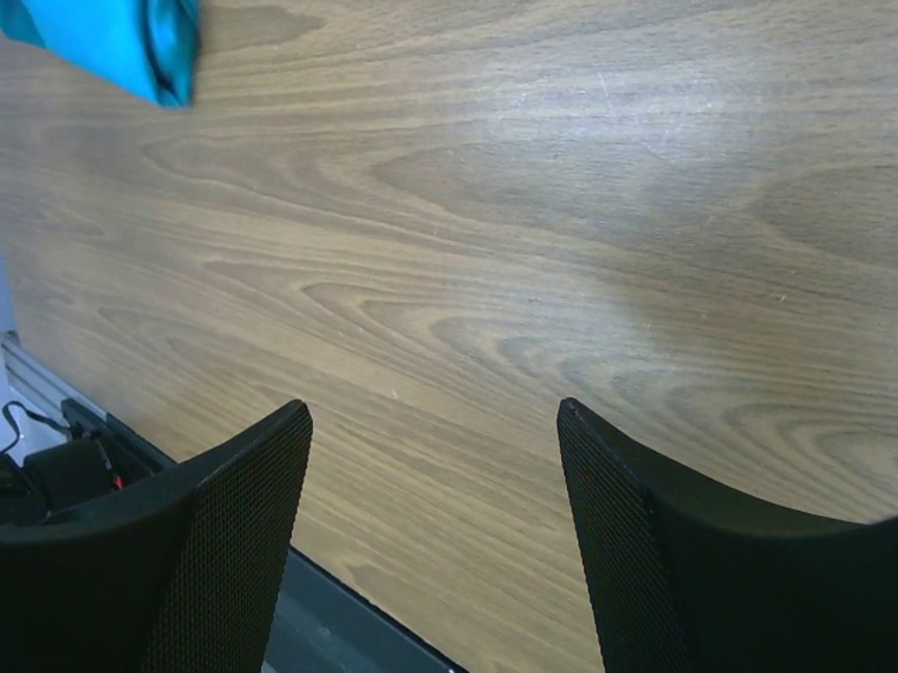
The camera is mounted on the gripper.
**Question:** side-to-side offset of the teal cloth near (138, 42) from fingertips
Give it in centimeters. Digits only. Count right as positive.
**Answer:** -16.4

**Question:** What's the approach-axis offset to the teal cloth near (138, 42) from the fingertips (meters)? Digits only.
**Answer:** 0.236

